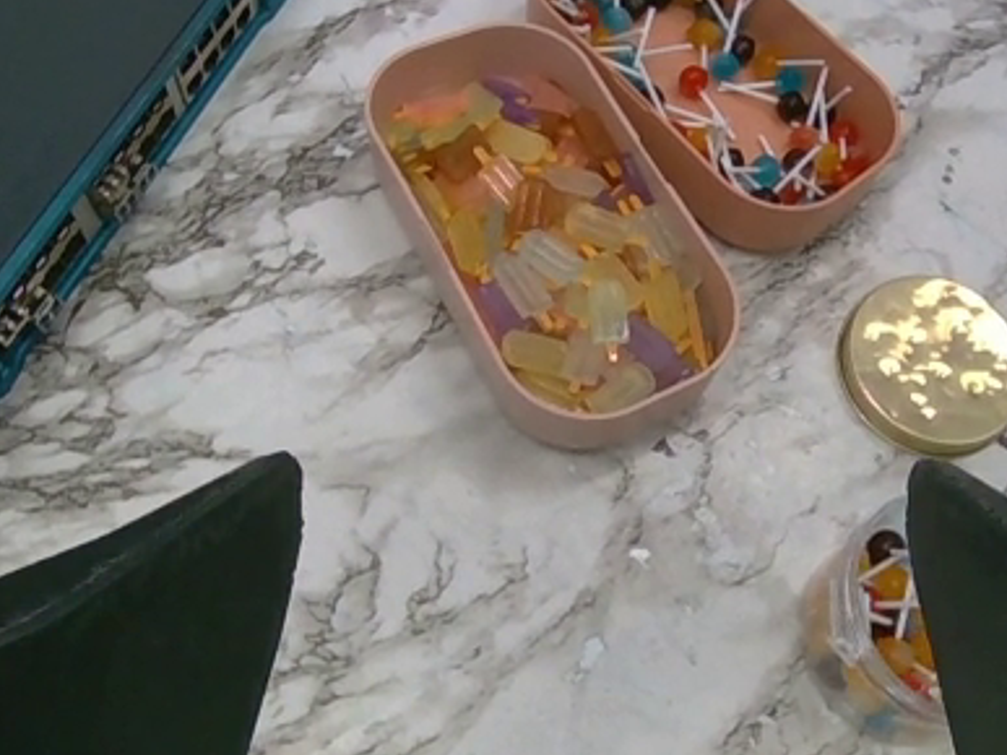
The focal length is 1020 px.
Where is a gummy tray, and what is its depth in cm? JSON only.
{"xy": [451, 61], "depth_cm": 44.8}
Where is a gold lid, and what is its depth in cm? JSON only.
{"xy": [932, 360], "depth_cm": 44.6}
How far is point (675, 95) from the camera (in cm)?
49.3
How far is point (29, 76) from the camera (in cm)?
39.8
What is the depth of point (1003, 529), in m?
0.11
